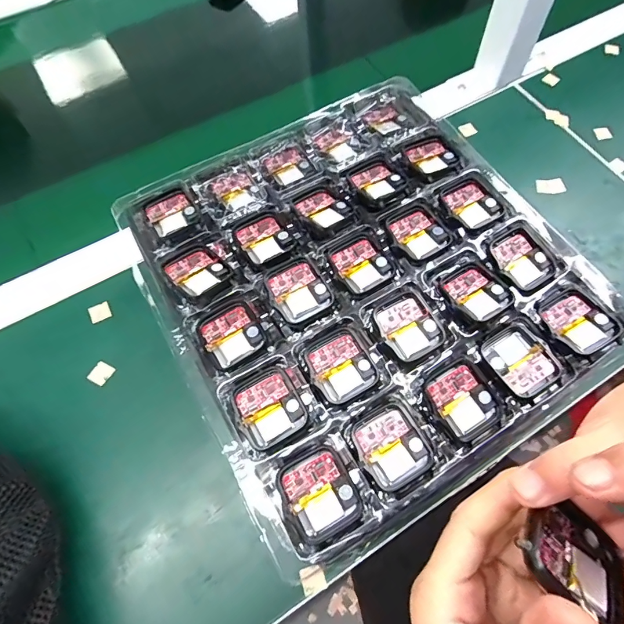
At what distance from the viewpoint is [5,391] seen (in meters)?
0.317

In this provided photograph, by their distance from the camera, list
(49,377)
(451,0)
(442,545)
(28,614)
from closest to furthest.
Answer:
(442,545), (28,614), (49,377), (451,0)

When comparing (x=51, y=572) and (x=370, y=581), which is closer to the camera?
(x=51, y=572)

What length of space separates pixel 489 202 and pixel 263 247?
17.0cm

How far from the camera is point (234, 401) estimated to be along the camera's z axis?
0.784 ft

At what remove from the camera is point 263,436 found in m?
0.230

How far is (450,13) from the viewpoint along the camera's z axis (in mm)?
1155

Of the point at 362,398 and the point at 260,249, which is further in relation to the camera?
the point at 260,249

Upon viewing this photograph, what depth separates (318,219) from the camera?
0.287 m

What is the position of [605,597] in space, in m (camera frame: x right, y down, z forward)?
(0.109, 0.106, 0.136)

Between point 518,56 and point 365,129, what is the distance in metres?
0.214

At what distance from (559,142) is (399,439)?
37.2 cm

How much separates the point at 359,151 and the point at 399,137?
3.7 cm

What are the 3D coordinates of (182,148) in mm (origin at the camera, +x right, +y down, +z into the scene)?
(-344, -437, 1092)

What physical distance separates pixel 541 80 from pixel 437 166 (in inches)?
10.48

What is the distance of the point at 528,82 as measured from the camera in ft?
1.438

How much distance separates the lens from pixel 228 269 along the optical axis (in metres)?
0.276

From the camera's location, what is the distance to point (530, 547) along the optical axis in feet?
0.437

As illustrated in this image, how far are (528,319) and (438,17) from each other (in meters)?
1.324

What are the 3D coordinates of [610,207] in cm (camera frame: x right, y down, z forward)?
(28.9, -10.1, 35.8)

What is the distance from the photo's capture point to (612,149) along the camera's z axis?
0.389 meters

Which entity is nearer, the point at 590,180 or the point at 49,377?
the point at 49,377

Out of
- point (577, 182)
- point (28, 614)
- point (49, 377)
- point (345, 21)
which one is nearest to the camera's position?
point (28, 614)
